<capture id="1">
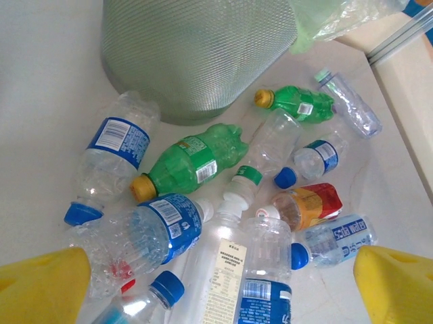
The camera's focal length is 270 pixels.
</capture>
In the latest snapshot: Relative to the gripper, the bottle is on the left.
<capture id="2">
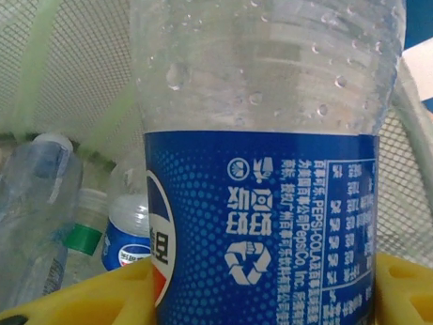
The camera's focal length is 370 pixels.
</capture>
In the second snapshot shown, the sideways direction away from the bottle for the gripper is right.
